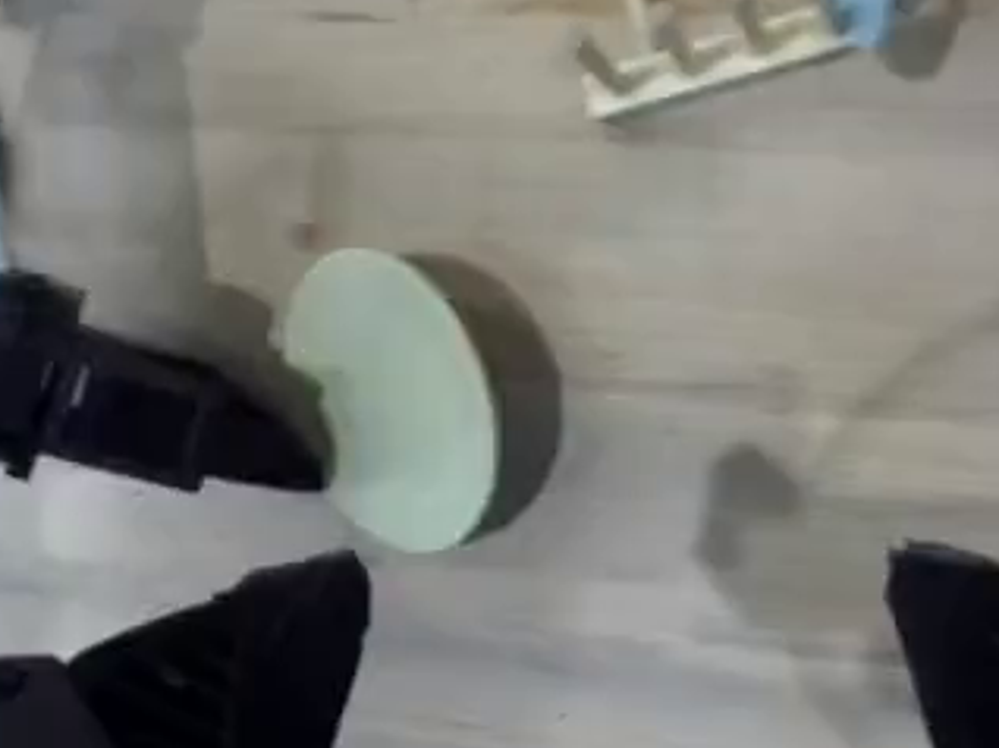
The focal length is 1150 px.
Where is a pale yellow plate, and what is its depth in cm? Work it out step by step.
Position in the image: (378, 344)
Edges: (349, 248), (442, 548)
Apparent size = sqrt((442 - 349)**2 + (548 - 248)**2) = 314 px
Real size ~ 11.9 cm
Depth = focal length * real size / apparent size = 1150 * 11.9 / 314 = 43.6 cm
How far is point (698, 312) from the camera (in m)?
0.417
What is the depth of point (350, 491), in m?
0.454
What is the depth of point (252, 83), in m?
0.453
